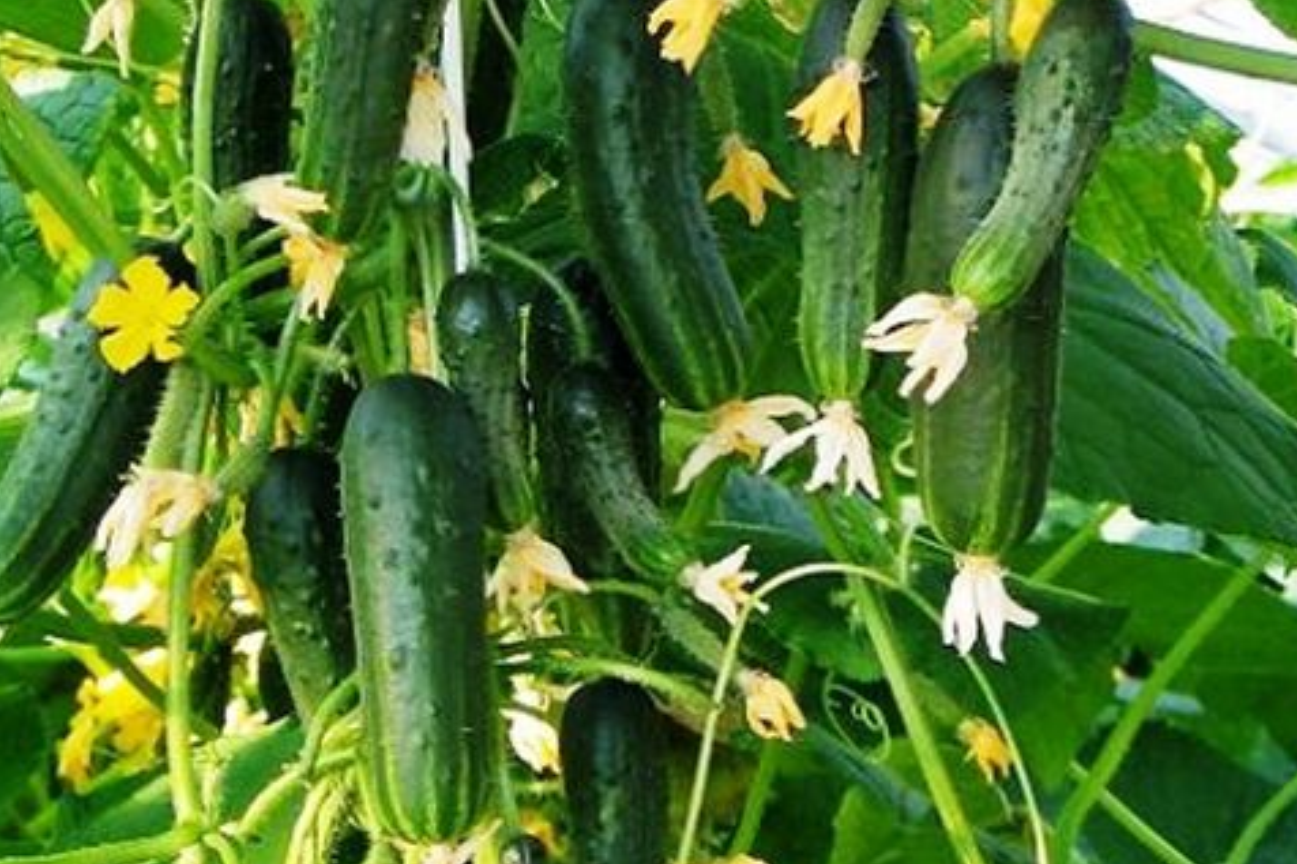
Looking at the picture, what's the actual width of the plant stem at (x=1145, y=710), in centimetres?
Approximately 0.7cm.
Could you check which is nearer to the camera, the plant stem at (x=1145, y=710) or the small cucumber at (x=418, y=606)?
The small cucumber is nearer.
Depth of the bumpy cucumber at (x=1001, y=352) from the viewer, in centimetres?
Roughly 96.5cm.
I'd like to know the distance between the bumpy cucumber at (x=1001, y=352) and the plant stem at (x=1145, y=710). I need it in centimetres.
~41.6cm
